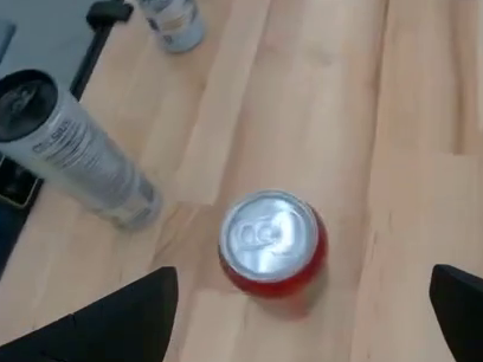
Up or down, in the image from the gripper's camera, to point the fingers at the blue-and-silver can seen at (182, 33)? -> Needs to go up.
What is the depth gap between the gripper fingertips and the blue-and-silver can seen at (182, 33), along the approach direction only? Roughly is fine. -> The blue-and-silver can seen at (182, 33) is 38 cm ahead.
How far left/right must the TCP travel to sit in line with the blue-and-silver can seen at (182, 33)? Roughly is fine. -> 11 cm to the left, approximately.
